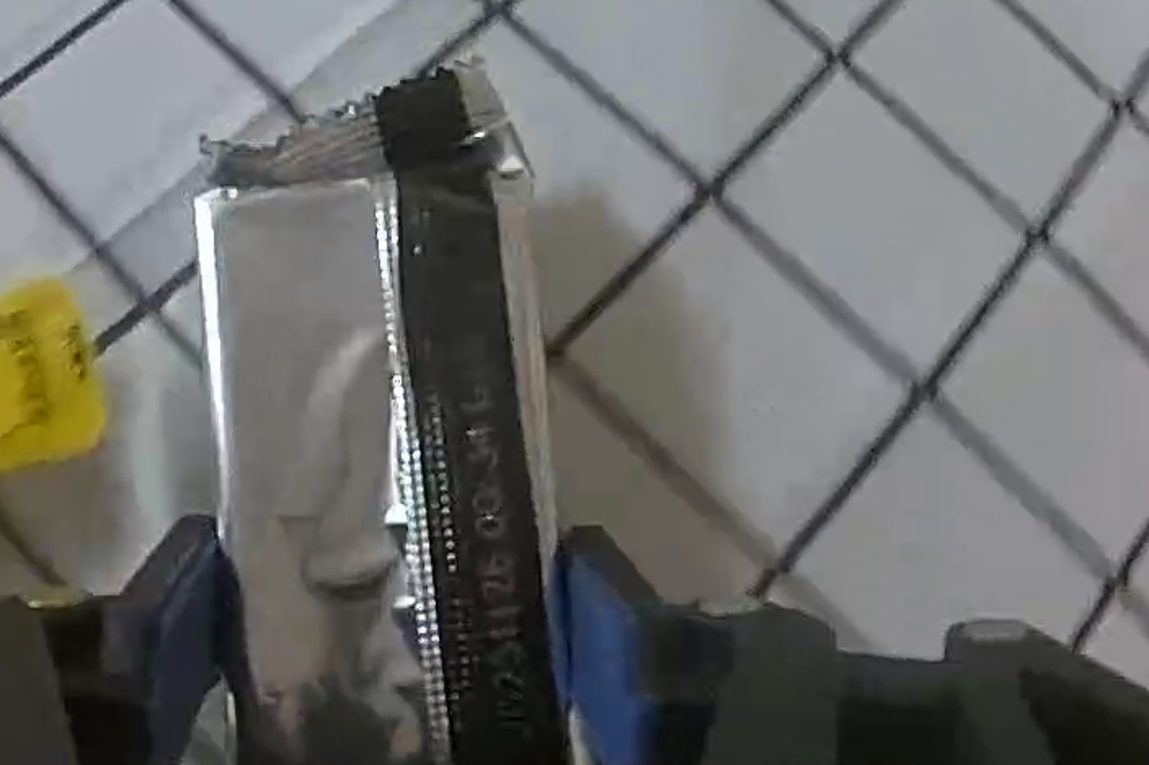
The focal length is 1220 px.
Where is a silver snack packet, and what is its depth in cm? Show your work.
Position in the image: (369, 289)
Edges: (221, 505), (547, 467)
Apparent span = √((547 − 221)² + (505 − 467)²) = 328 px
Actual span ≈ 3.7 cm
Distance = focal length × actual span / apparent span = 1220 × 3.7 / 328 = 13.8 cm
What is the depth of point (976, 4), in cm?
20.8
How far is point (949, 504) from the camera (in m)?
0.173
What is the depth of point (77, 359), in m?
0.167
